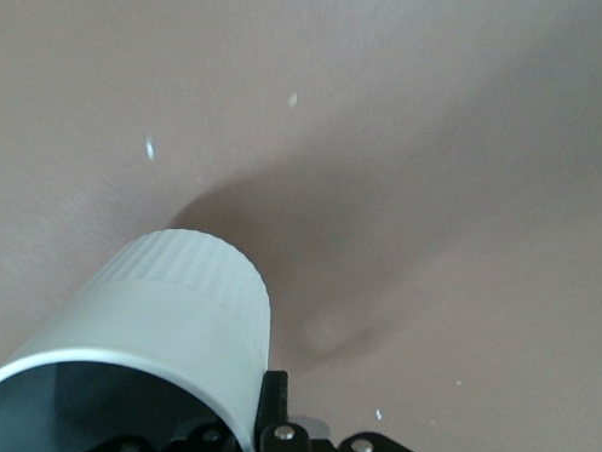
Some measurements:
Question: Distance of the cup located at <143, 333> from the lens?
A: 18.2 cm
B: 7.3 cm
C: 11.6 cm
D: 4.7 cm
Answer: C

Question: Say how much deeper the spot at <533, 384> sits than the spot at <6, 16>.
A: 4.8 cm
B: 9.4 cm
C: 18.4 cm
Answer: A

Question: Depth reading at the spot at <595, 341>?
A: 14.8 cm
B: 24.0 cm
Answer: B

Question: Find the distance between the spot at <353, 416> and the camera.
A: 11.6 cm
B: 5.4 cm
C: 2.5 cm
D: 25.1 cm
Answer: D

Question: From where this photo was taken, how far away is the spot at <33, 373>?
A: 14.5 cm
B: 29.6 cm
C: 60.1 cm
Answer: A

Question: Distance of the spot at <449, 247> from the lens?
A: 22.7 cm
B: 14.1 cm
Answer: A

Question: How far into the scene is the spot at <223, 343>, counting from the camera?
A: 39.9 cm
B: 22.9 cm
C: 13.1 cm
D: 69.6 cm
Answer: C

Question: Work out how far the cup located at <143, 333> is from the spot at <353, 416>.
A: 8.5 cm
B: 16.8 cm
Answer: B

